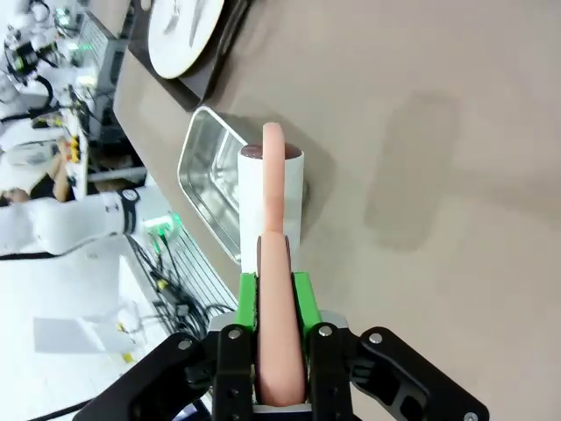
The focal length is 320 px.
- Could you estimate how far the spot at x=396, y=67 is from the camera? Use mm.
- 257 mm.
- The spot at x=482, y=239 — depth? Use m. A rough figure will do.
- 0.23 m.
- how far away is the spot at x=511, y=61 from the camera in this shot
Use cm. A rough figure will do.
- 18 cm.
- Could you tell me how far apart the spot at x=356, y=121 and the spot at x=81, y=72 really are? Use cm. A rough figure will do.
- 175 cm.
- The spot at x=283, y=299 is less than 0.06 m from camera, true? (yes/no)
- No.
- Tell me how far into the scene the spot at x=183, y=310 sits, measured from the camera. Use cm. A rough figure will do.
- 85 cm.
